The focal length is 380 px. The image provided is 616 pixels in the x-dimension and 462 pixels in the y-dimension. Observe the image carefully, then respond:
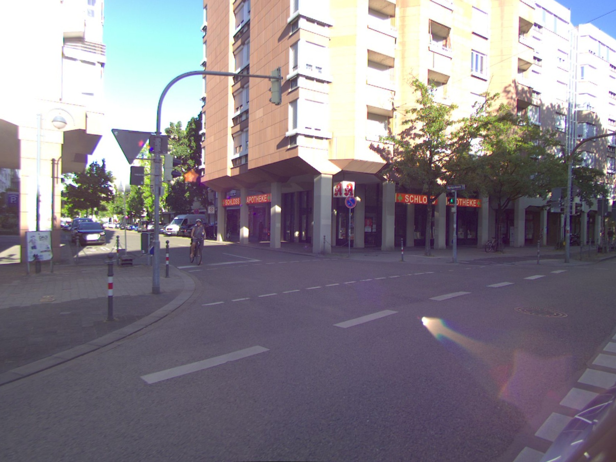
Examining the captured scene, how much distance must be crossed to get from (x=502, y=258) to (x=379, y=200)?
31.4ft

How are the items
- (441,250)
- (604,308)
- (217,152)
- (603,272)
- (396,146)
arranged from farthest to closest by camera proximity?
(217,152) > (396,146) > (441,250) > (603,272) > (604,308)

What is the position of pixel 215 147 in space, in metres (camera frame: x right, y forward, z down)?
(-7.42, 29.92, -6.40)

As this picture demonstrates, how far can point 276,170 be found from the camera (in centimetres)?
2369

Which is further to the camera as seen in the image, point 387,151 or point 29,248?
point 387,151

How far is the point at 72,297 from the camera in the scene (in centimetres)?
731

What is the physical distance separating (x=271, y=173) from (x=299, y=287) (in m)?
15.8

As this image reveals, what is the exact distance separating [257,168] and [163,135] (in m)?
15.9

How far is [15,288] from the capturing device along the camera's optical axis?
8.18 metres

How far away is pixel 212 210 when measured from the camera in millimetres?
35147

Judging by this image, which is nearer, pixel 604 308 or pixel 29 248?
pixel 604 308

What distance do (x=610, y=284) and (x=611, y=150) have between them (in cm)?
3966

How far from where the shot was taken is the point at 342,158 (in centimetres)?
2078

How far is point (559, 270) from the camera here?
14442 millimetres

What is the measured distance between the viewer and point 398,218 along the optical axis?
92.9 ft

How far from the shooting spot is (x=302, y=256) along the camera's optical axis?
733 inches

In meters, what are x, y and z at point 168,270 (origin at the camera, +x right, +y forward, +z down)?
(-4.49, 12.05, 1.22)

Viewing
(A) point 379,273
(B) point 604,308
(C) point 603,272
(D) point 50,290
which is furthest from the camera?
(C) point 603,272

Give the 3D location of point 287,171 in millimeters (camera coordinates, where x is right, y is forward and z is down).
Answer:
(-1256, 23387, -3498)

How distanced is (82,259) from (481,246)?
2567cm

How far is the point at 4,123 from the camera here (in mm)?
13383

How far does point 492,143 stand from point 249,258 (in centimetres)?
1700

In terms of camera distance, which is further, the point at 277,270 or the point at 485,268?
the point at 485,268
